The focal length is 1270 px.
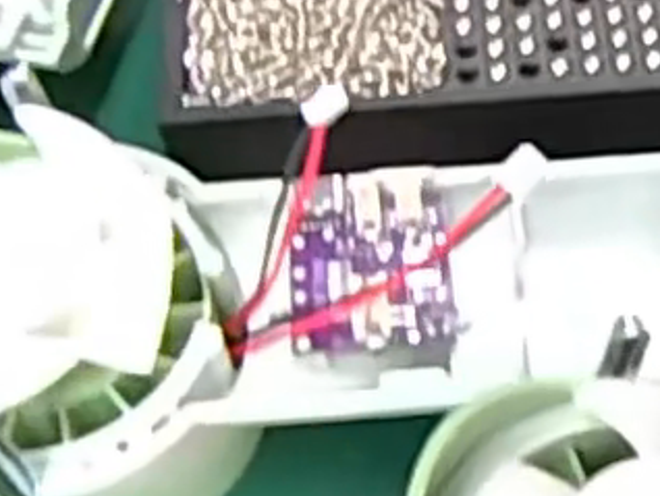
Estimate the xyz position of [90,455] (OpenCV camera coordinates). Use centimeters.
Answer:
(-3.5, 3.1, 19.1)

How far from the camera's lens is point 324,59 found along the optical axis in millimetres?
239

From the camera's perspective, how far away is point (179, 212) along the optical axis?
8.43 inches

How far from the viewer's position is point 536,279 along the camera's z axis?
0.21 m

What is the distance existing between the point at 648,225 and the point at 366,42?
0.07m

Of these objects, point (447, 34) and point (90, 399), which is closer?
point (90, 399)

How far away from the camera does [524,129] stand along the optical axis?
8.99 inches

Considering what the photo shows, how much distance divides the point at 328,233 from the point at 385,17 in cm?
5.7

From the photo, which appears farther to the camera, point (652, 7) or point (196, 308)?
point (652, 7)

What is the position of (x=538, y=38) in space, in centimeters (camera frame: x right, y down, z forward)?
(4.0, -4.0, 24.5)

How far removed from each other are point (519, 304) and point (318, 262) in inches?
1.35

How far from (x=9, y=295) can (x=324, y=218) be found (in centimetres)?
5.2

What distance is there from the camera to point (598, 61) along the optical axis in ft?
0.79

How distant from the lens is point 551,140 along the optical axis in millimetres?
228

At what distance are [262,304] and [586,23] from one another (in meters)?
0.09

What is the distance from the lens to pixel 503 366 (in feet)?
0.68

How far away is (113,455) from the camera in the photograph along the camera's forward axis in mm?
191

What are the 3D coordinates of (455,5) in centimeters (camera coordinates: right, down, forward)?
(2.5, -4.8, 25.2)

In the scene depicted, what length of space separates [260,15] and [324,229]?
0.06 metres

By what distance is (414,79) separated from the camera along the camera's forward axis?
9.47 inches
